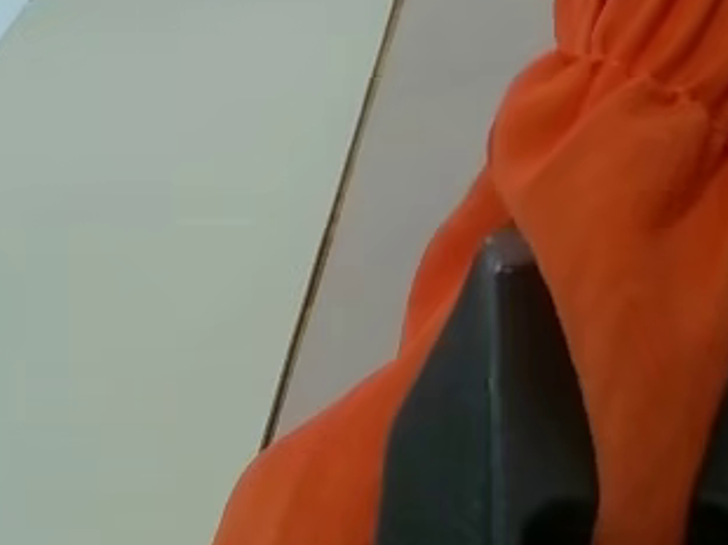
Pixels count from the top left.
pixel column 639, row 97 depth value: 68 mm.
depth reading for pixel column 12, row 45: 791 mm.
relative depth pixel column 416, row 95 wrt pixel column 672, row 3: 349 mm.
